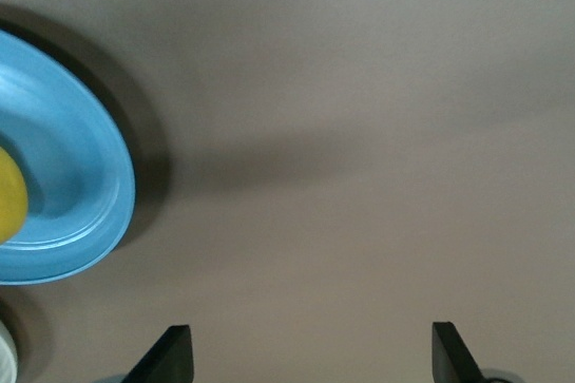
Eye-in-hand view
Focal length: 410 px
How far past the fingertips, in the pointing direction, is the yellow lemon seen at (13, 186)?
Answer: about 11.2 cm
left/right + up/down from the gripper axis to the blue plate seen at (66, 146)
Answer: 18.1 cm left, then 6.9 cm up
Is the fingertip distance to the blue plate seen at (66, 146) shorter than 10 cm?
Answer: no
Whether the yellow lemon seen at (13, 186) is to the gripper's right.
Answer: no
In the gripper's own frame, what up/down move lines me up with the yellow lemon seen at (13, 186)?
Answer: 4.3 cm up
